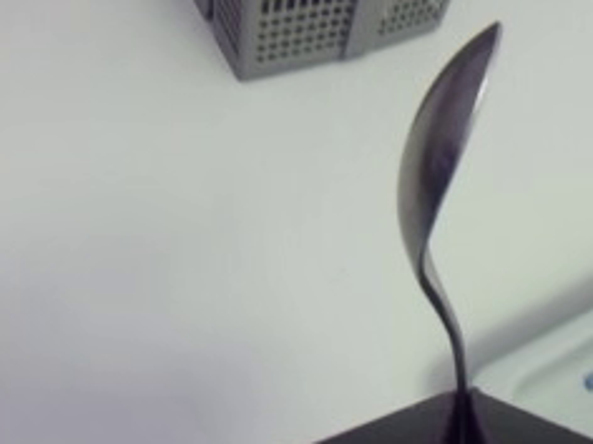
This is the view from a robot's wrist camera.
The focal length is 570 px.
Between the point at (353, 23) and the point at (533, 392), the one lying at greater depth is the point at (353, 23).
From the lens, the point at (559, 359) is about 22.8 centimetres away.
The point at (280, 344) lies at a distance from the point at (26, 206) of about 14.9 centimetres.
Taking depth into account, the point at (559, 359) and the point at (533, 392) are 1.9 centimetres apart.
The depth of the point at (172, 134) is 30.0 centimetres.
